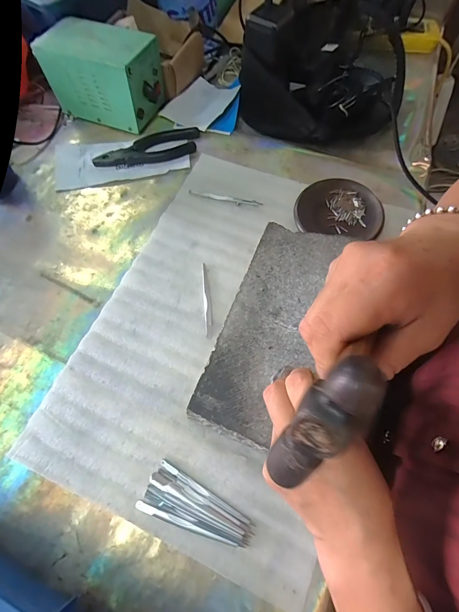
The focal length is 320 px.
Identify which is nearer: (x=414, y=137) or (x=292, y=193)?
(x=292, y=193)

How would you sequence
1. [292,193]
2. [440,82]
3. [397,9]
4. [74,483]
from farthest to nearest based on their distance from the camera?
[440,82], [397,9], [292,193], [74,483]

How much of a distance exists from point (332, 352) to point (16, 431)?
36.3 cm

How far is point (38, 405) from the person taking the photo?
1.171 feet

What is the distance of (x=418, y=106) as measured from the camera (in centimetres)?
53.9

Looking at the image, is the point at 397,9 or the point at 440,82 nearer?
the point at 397,9

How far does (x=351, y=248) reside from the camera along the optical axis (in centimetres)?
16.6

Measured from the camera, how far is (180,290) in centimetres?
40.2

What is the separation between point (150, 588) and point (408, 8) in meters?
0.917

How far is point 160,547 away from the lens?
0.983 feet

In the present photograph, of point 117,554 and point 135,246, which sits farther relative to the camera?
point 135,246

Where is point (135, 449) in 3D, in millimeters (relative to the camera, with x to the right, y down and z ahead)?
(-99, 150, 331)

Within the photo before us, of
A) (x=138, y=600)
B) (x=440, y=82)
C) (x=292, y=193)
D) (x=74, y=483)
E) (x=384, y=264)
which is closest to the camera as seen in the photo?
(x=384, y=264)

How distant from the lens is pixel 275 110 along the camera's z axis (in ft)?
1.586

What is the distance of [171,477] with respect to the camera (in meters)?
0.318

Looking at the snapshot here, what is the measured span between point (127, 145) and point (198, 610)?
0.590 meters

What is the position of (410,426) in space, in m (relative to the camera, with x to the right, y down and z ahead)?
(0.157, 0.104, 0.273)

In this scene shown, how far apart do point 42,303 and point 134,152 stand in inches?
10.50

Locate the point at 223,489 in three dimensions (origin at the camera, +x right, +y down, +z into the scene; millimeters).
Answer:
(-6, 183, 314)

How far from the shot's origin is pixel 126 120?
50.6 centimetres

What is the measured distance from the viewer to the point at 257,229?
43.5cm

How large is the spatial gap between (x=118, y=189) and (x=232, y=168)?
174 millimetres

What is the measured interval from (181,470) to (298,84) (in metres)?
0.590
